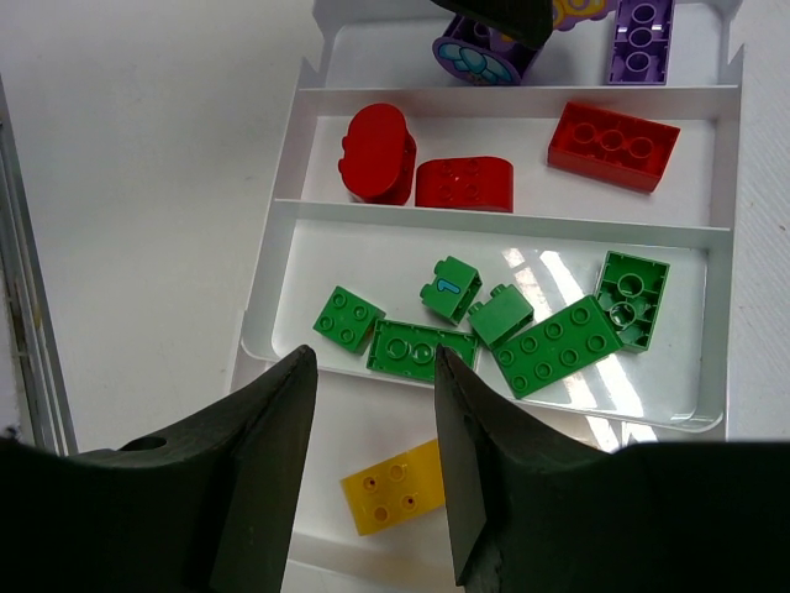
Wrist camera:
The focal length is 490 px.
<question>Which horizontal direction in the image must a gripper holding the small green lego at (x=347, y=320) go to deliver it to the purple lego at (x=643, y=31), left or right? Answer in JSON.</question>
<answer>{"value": "right"}</answer>
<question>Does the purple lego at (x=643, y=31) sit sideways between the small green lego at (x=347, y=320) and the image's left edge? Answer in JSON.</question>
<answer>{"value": "no"}</answer>
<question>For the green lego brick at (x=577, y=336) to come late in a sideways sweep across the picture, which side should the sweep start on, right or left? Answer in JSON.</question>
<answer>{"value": "left"}</answer>
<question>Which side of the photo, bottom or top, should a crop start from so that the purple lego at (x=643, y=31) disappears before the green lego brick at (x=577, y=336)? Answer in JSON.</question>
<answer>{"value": "top"}</answer>
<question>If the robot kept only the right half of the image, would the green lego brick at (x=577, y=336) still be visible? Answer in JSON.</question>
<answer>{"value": "yes"}</answer>
